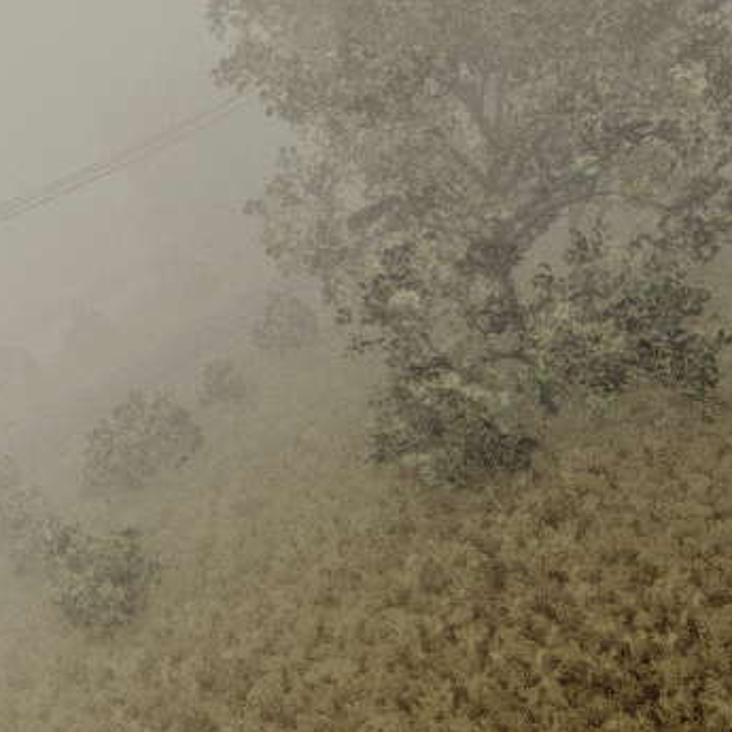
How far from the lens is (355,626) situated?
14.5 meters

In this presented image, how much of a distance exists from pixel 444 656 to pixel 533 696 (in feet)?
6.77

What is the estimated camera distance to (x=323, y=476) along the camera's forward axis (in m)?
20.6

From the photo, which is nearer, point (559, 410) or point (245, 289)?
point (559, 410)

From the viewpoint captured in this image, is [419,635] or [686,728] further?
[419,635]

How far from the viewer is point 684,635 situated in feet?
41.1

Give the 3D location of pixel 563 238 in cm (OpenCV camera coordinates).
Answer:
(859, -572, 3263)

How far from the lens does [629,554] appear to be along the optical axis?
14651mm

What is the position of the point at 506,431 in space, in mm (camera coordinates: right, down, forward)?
(3243, 1614, 17151)

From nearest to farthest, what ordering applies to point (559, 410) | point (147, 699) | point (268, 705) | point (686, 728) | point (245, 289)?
point (686, 728) < point (268, 705) < point (147, 699) < point (559, 410) < point (245, 289)

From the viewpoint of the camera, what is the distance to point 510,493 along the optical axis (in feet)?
55.7

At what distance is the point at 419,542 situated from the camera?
16558 millimetres

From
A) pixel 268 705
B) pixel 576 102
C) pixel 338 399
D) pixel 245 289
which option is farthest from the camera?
pixel 245 289

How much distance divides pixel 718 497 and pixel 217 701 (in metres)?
11.1

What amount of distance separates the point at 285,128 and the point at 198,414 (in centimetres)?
3125

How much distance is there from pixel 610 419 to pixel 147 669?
1317 centimetres

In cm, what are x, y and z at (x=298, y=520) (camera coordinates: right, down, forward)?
(-202, 439, 1903)

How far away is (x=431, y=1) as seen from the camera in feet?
42.3

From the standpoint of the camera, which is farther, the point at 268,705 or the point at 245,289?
the point at 245,289

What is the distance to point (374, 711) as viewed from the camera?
1238 centimetres

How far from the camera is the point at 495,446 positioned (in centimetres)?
1708
